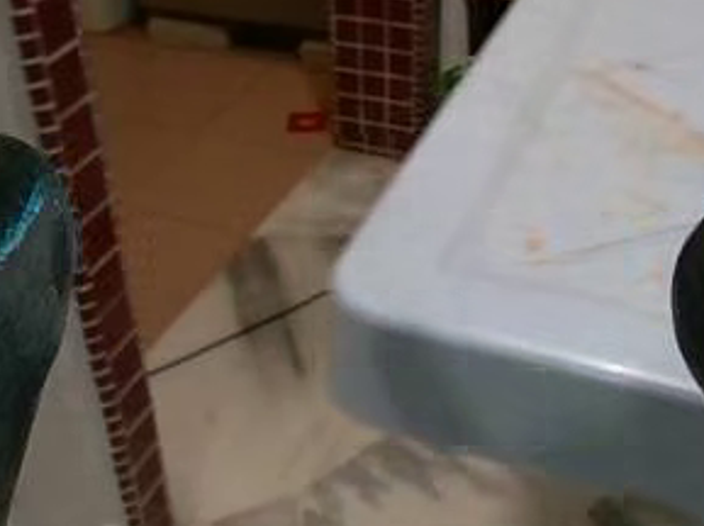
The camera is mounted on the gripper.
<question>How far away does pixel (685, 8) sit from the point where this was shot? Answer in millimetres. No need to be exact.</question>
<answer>I'd estimate 517 mm.</answer>
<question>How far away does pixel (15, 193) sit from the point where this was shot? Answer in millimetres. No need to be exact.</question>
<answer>I'd estimate 88 mm.</answer>
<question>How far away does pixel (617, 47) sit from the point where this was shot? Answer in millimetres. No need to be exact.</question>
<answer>I'd estimate 478 mm.</answer>
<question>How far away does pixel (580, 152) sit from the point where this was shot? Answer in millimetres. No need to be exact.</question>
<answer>I'd estimate 400 mm.</answer>
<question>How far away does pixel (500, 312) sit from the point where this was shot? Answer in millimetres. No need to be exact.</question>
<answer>I'd estimate 322 mm.</answer>
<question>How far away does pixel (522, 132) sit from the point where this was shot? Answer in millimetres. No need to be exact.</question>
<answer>I'd estimate 413 mm.</answer>
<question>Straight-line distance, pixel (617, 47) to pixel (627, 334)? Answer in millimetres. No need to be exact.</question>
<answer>Approximately 213 mm.</answer>
